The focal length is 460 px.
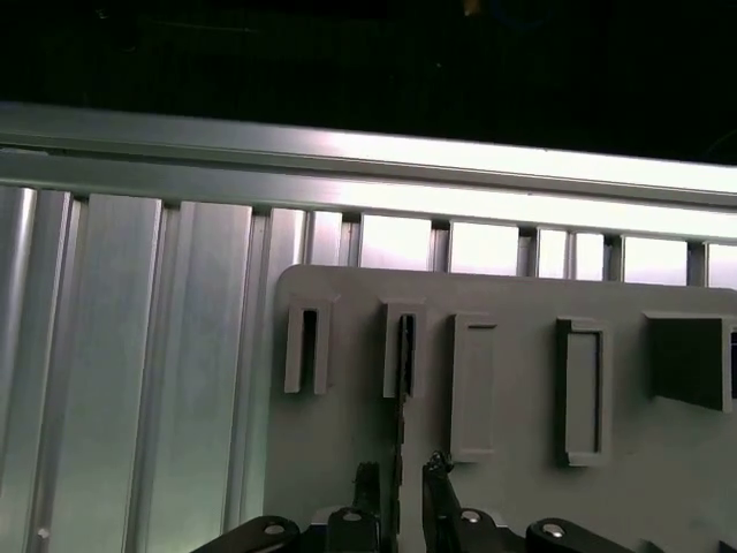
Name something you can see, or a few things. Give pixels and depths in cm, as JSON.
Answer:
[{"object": "grey fixture plate", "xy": [340, 451], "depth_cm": 18.9}]

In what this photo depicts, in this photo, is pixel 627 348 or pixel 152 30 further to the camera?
pixel 152 30

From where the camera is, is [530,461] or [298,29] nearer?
[530,461]

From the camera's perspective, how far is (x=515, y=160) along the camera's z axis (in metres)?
0.204

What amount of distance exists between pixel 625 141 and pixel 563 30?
0.285m

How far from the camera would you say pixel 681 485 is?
19.3 centimetres

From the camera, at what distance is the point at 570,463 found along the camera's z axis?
0.180 m

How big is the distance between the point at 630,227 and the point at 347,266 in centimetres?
13.0

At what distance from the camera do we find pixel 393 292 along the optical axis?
193mm

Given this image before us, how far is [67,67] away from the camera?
3.068ft

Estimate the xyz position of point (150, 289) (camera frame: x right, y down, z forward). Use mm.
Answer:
(-92, 3, 193)

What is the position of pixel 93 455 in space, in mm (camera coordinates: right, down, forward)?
(-114, 72, 189)

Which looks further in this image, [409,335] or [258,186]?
[258,186]

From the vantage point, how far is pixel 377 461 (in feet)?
0.608

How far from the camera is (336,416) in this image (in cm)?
18.9

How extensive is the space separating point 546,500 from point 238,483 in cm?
13.0

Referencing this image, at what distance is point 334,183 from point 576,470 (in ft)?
0.527

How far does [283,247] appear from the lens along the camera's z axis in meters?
0.197
